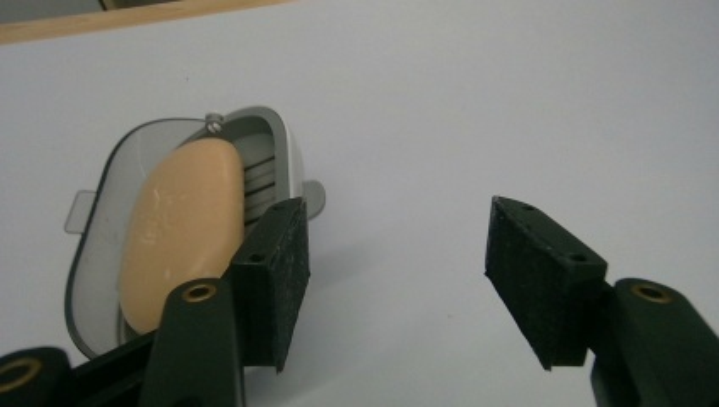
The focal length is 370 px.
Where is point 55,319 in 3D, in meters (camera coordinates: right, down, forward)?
(-0.145, 0.055, 0.174)

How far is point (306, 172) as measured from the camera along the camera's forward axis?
0.237 meters

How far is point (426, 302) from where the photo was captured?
0.632 ft

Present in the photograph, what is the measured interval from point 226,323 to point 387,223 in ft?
0.536

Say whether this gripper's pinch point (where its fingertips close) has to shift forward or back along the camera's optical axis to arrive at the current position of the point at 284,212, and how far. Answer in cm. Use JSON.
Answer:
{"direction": "back", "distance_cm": 1.9}

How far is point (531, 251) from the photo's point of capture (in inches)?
3.19

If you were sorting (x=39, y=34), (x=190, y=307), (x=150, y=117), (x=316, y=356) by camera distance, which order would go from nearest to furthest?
(x=190, y=307), (x=316, y=356), (x=150, y=117), (x=39, y=34)

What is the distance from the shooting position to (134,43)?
0.303 m

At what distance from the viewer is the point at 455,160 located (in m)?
0.253

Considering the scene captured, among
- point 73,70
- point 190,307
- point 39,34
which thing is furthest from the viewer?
point 39,34

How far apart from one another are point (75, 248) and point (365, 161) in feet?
0.565

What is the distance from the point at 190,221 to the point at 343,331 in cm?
9.4

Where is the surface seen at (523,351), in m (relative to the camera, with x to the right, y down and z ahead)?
(0.081, 0.073, 0.181)

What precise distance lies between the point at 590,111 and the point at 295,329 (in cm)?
28.3

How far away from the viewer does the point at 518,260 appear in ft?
0.283

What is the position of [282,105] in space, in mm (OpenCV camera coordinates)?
(-57, -72, 272)

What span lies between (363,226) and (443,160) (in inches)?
3.08

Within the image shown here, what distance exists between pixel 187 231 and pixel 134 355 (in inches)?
2.26

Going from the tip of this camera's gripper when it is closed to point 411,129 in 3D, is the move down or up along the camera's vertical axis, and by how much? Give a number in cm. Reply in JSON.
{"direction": "up", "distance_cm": 6.1}

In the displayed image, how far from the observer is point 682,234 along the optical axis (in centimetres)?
23.1

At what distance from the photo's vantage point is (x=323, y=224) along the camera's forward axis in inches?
8.49

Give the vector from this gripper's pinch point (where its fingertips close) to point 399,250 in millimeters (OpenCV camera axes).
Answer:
(13, 19, 96)

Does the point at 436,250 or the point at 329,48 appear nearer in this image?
the point at 436,250

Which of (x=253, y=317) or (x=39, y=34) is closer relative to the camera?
(x=253, y=317)

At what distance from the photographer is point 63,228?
202 millimetres

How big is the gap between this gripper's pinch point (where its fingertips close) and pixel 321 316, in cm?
9.1

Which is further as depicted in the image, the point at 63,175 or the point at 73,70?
the point at 73,70
